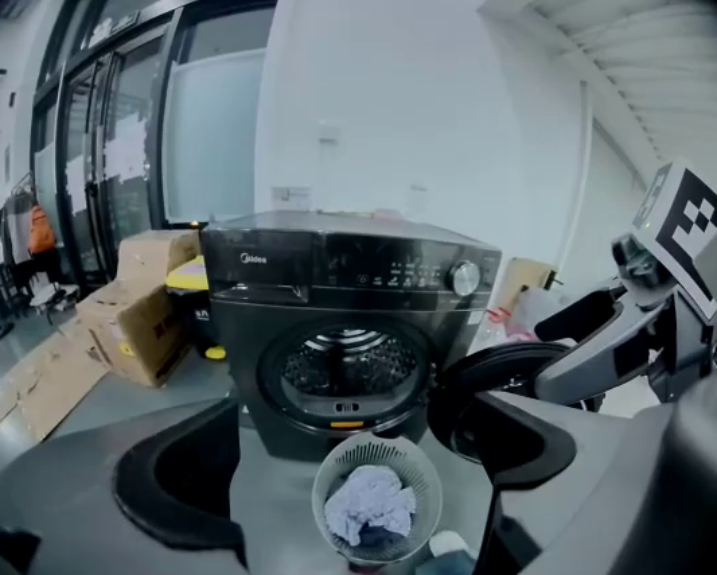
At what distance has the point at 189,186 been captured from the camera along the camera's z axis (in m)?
1.131

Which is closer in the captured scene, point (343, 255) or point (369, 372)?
point (343, 255)

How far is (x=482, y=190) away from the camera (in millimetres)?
1061

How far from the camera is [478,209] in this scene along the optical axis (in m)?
1.109

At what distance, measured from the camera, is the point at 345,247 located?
0.319 m

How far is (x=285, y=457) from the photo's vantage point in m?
0.610

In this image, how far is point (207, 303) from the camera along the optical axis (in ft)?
2.774

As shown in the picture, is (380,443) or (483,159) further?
(483,159)

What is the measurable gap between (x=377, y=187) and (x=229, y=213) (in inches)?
41.03

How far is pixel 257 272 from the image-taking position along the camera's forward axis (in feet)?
1.060

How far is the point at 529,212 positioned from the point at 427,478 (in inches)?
64.05

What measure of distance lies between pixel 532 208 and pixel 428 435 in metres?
1.556

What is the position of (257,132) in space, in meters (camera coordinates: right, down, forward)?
(-0.497, -0.783, 0.823)

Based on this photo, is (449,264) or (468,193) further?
(468,193)

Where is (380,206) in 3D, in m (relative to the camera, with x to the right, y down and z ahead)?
(0.116, -0.435, 1.057)

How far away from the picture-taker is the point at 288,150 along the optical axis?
0.886 meters

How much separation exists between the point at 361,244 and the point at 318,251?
0.226ft
